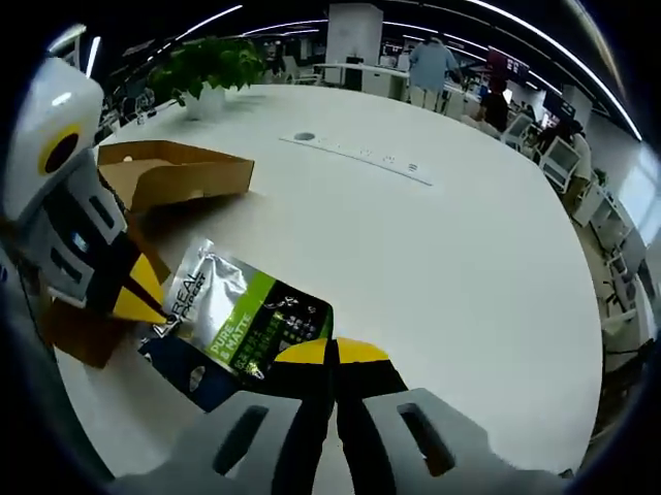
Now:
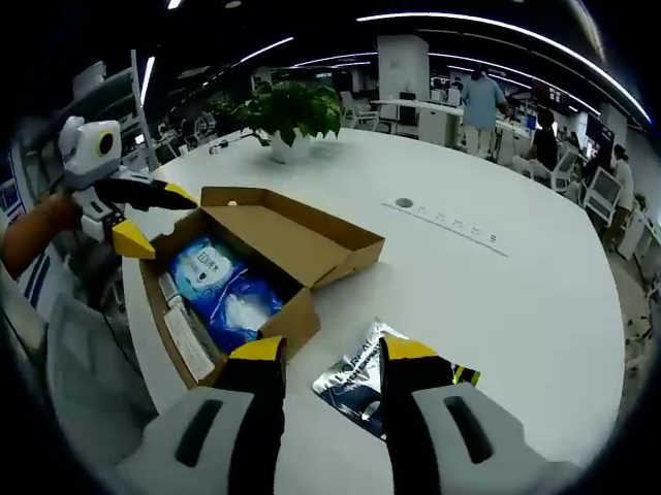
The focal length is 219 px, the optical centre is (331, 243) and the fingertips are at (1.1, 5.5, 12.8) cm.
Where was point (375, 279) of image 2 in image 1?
[242, 210]
